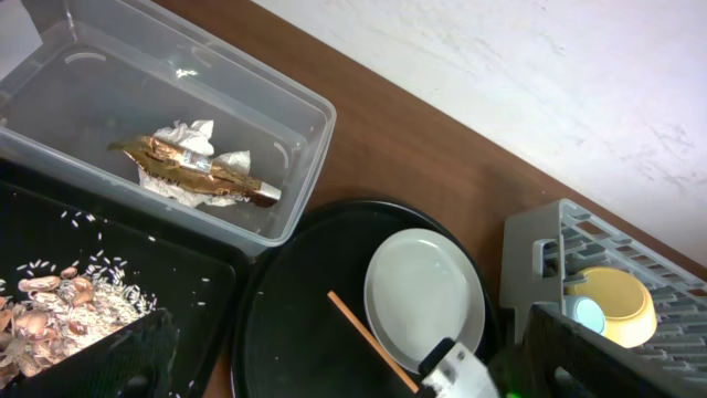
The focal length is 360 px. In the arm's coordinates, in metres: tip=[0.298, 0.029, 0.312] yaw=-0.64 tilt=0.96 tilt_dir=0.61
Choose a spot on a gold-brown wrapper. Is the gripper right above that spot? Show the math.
Gold-brown wrapper: at (172, 164)
Spot straight below the gripper: (221, 353)
Offset right in the picture ≈ -0.079 m
Offset up in the picture ≈ 0.175 m
Picture right, in the arm's axes = (cos(yaw), sin(yaw)) = (cos(-0.64), sin(-0.64)) = (0.802, -0.597)
Picture up, in the arm's axes = (-sin(yaw), cos(yaw)) = (0.597, 0.802)
Move = offset right × picture right + offset up × picture up = -0.079 × (0.802, -0.597) + 0.175 × (0.597, 0.802) = (0.041, 0.188) m
New position = tip + move = (0.298, 0.029) + (0.041, 0.188) = (0.339, 0.217) m
Distance to move = √(0.041² + 0.188²) = 0.192 m
Lined up (within 0.02 m)? 0.192 ≥ 0.02, so no
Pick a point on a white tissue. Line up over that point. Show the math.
White tissue: at (190, 137)
Spot straight below the gripper: (221, 353)
Offset right in the picture ≈ -0.069 m
Offset up in the picture ≈ 0.209 m
Picture right, in the arm's axes = (cos(yaw), sin(yaw)) = (cos(-0.64), sin(-0.64)) = (0.802, -0.597)
Picture up, in the arm's axes = (-sin(yaw), cos(yaw)) = (0.597, 0.802)
Move = offset right × picture right + offset up × picture up = -0.069 × (0.802, -0.597) + 0.209 × (0.597, 0.802) = (0.069, 0.209) m
New position = tip + move = (0.298, 0.029) + (0.069, 0.209) = (0.367, 0.238) m
Distance to move = √(0.069² + 0.209²) = 0.220 m
Lined up before moving (within 0.02 m)? 0.220 ≥ 0.02, so no
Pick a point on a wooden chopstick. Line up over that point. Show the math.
Wooden chopstick: at (333, 296)
Spot straight below the gripper: (221, 353)
Offset right in the picture ≈ 0.120 m
Offset up in the picture ≈ 0.065 m
Picture right, in the arm's axes = (cos(yaw), sin(yaw)) = (cos(-0.64), sin(-0.64)) = (0.802, -0.597)
Picture up, in the arm's axes = (-sin(yaw), cos(yaw)) = (0.597, 0.802)
Move = offset right × picture right + offset up × picture up = 0.120 × (0.802, -0.597) + 0.065 × (0.597, 0.802) = (0.135, -0.020) m
New position = tip + move = (0.298, 0.029) + (0.135, -0.020) = (0.433, 0.009) m
Distance to move = √(0.135² + (-0.020)²) = 0.136 m
Lined up before moving (within 0.02 m)? 0.136 ≥ 0.02, so no
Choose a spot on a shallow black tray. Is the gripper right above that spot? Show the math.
Shallow black tray: at (303, 355)
Spot straight below the gripper: (221, 353)
Offset right in the picture ≈ 0.090 m
Offset up in the picture ≈ 0.000 m
Picture right, in the arm's axes = (cos(yaw), sin(yaw)) = (cos(-0.64), sin(-0.64)) = (0.802, -0.597)
Picture up, in the arm's axes = (-sin(yaw), cos(yaw)) = (0.597, 0.802)
Move = offset right × picture right + offset up × picture up = 0.090 × (0.802, -0.597) + 0.000 × (0.597, 0.802) = (0.072, -0.054) m
New position = tip + move = (0.298, 0.029) + (0.072, -0.054) = (0.370, -0.025) m
Distance to move = √(0.072² + (-0.054)²) = 0.090 m
Lined up (within 0.02 m)? 0.090 ≥ 0.02, so no
